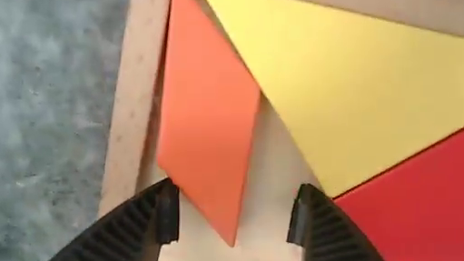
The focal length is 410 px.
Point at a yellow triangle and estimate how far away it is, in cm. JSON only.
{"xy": [348, 72], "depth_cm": 10.7}
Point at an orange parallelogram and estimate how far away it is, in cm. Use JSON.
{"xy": [202, 108], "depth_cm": 11.5}
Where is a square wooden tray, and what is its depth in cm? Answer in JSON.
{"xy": [130, 90], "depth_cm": 11.6}
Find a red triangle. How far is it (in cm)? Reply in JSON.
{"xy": [419, 217], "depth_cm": 11.3}
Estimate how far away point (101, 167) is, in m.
0.126
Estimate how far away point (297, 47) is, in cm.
10.7
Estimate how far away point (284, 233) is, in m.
0.128
